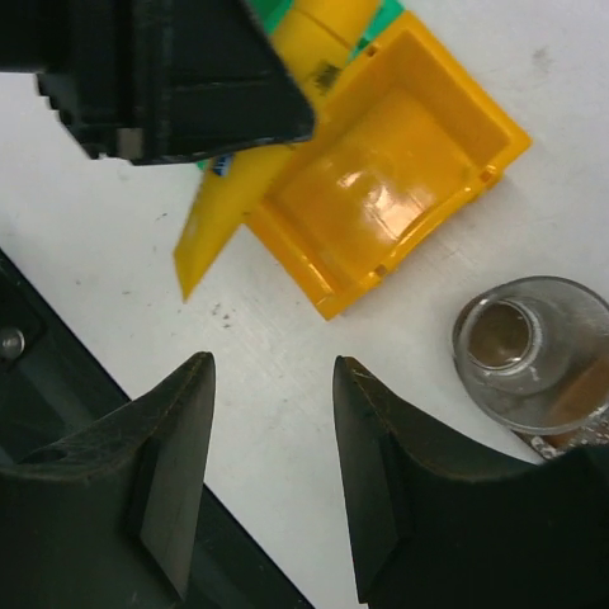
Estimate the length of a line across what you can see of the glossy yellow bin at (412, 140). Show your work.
Real span ≈ 17.6 cm
Edge pixels: (278, 258), (470, 78)
Span in the image = √((470 − 278)² + (258 − 78)²) = 263 px
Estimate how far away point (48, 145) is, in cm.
47.1
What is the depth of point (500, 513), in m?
0.046
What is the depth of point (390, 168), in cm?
39.8
